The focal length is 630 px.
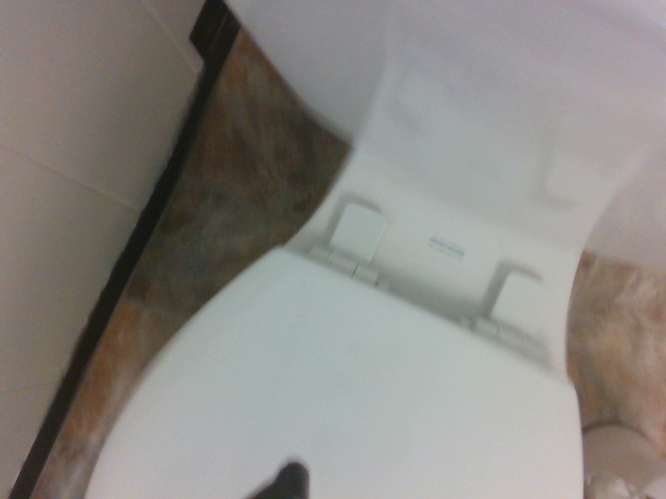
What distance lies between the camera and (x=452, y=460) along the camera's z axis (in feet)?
1.470

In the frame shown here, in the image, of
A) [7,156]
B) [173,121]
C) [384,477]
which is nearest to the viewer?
[384,477]

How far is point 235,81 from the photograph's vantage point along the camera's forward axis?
3.277ft

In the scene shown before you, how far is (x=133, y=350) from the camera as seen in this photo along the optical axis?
96.2cm

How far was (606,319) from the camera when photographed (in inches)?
37.18

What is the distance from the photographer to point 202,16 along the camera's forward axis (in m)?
0.795

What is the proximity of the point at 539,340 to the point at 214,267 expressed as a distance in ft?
1.945

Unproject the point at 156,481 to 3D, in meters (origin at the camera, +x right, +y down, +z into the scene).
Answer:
(-0.127, 0.170, 0.454)

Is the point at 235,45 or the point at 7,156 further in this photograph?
the point at 235,45

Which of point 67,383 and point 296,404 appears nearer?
point 296,404

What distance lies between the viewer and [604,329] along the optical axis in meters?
0.943

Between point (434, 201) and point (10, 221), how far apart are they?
0.390 meters

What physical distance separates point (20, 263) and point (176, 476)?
0.308 m

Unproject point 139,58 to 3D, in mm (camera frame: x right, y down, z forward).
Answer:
(-212, -202, 695)

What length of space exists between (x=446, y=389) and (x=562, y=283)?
153 millimetres

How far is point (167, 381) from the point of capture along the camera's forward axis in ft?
1.549

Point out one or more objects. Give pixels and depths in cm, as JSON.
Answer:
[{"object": "seat hinges", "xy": [359, 230], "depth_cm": 54.8}]

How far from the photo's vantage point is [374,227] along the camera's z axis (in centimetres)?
55.0
